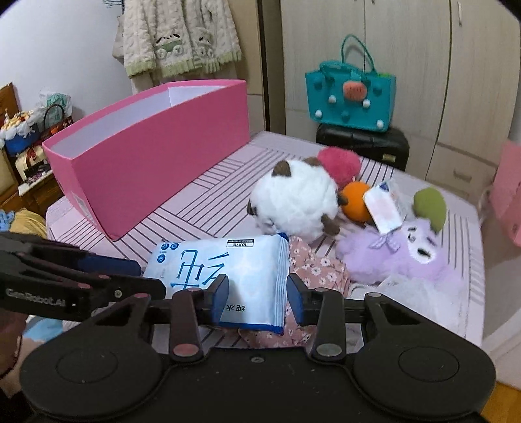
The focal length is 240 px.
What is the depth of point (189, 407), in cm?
4.0
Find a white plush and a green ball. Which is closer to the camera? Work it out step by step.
White plush: at (292, 204), depth ≈ 19.1 cm
Green ball: at (429, 204), depth ≈ 22.4 cm
Compare the depths: 19.1 < 22.4
Answer: white plush
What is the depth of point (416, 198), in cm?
23.5
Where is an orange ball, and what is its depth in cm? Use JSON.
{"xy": [355, 210], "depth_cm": 21.9}
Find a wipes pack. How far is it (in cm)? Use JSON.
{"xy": [256, 263], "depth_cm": 16.2}
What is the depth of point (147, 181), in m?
0.240
